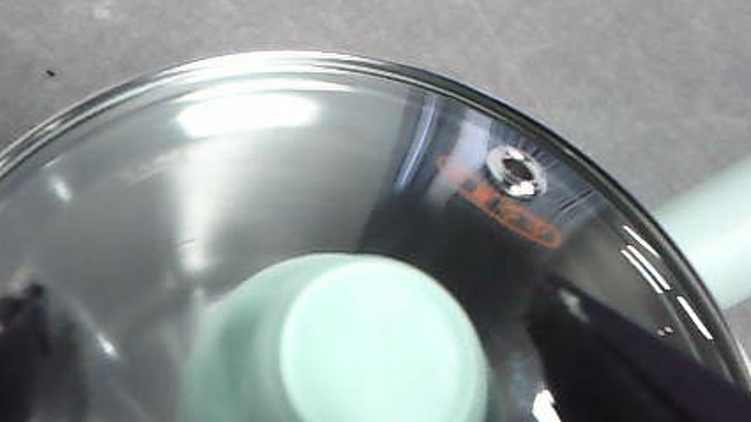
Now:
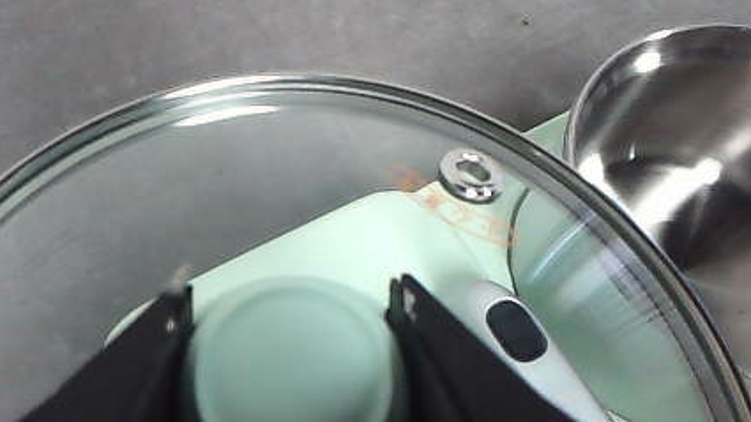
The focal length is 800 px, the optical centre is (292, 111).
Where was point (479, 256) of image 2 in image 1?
moved
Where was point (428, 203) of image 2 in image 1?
moved
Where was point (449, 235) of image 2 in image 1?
moved
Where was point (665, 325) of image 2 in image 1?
moved
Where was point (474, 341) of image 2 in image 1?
on the gripper
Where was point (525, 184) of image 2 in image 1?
moved
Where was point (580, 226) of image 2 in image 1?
moved
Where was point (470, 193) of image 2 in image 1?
moved
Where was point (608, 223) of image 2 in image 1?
moved
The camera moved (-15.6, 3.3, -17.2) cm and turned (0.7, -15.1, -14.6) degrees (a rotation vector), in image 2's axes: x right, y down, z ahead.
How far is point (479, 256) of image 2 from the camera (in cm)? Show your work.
Same point in image 1: it moved, so can't triangulate
Depth by eye ≈ 15.7 cm
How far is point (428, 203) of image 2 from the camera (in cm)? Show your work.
Same point in image 1: it moved, so can't triangulate
Depth by eye ≈ 16.5 cm
